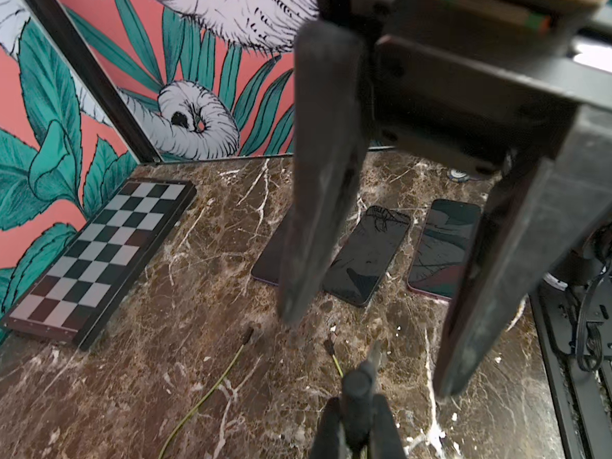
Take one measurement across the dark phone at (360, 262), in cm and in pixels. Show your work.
True span ≈ 15.0 cm
Edges: (339, 298), (393, 210)
Span in pixels = √((393 − 339)² + (298 − 210)²) = 103 px
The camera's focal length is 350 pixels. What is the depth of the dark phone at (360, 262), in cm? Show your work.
Distance from the camera = focal length × true span ÷ span in pixels = 350 × 15.0 ÷ 103 = 51.0 cm
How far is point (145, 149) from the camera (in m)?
0.782
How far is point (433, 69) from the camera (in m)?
0.091
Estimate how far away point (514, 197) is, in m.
0.096
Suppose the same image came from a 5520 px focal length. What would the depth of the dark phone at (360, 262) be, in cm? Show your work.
Distance from the camera = focal length × true span ÷ span in pixels = 5520 × 15.0 ÷ 103 = 803.9 cm
